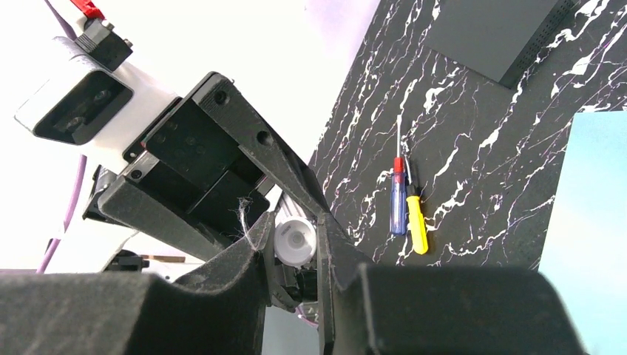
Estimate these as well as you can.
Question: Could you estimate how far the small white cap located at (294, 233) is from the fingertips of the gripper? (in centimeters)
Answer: 1.4 cm

